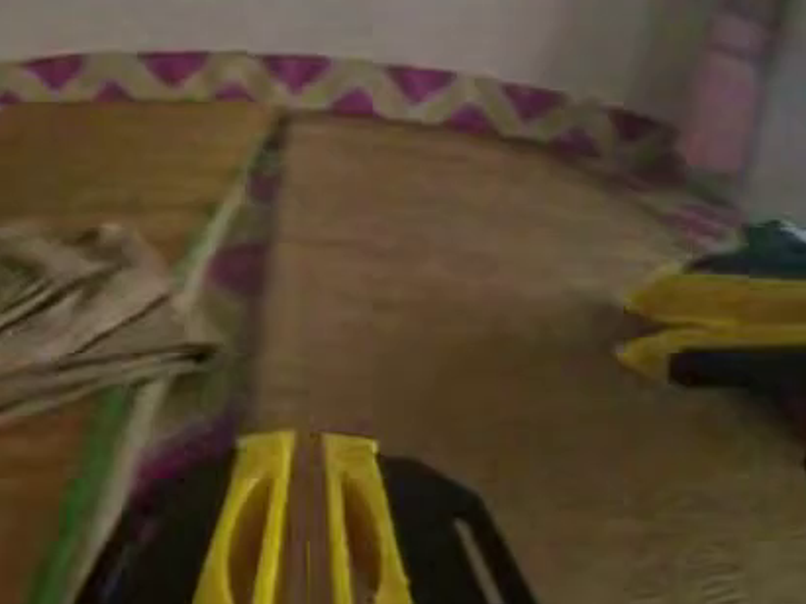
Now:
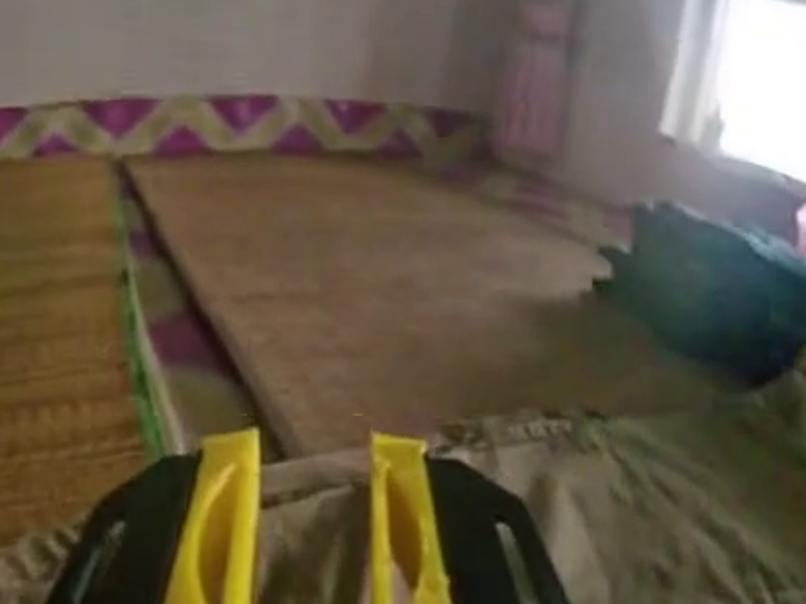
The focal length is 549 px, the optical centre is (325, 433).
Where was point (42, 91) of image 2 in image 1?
[226, 39]
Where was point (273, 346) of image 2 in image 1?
[314, 284]
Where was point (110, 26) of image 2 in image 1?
out of view
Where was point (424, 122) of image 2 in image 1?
[607, 122]
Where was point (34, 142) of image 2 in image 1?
[214, 85]
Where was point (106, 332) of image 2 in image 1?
[177, 253]
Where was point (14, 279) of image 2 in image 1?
[135, 198]
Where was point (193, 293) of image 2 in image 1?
[276, 232]
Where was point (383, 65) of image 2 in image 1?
[567, 59]
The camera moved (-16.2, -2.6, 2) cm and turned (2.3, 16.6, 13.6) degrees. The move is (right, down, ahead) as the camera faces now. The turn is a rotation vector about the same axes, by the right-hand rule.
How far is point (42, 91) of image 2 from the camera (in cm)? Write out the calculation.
Same point in image 1: (226, 39)
Lens distortion: too large to triangulate
Depth ≈ 130.7 cm
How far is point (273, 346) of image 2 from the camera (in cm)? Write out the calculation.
Same point in image 1: (314, 284)
Lens distortion: small
Corrected for the turn = (314, 284) rotated by (-2.3, -16.6, -13.6) degrees = (117, 326)
Disparity in x = 117 − 273 = -156 px
Pixels from centre = 117 − 325 = -208 px
Depth = (focal length × move right − pixels from centre × move ahead) ÷ disparity = (549 × (-16.2) − (-208) × 2) ÷ (-156) = (-8893.8 − (-416)) ÷ (-156) = -8477.8 ÷ (-156) = 54.3 cm
